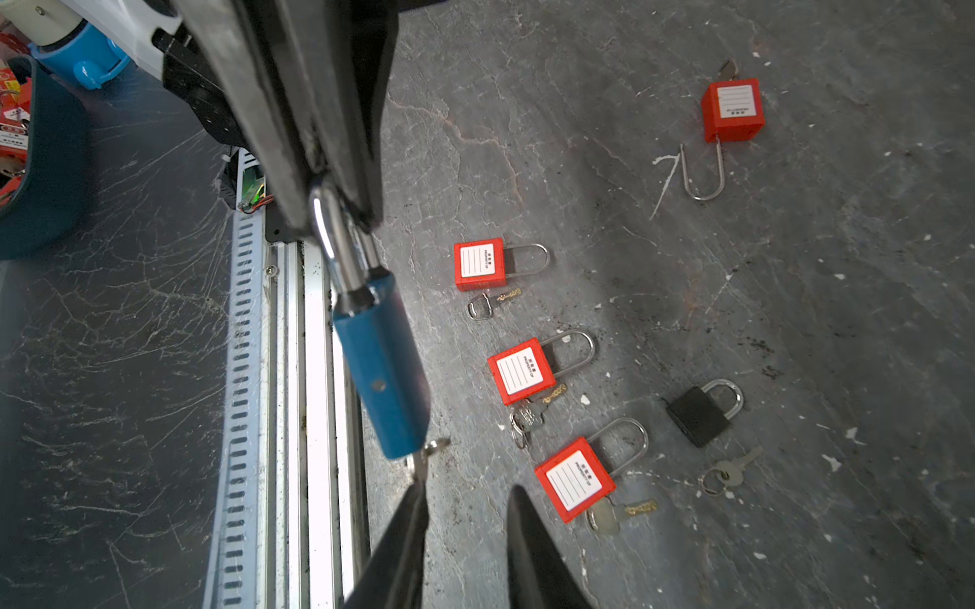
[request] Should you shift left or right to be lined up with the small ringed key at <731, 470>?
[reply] Confirmed: right.
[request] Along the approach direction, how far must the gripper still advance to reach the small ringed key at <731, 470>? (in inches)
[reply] Approximately 4.2 in.
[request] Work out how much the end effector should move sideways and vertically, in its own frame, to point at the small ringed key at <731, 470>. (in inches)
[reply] It's 7.6 in right and 4.9 in down in the gripper's frame.
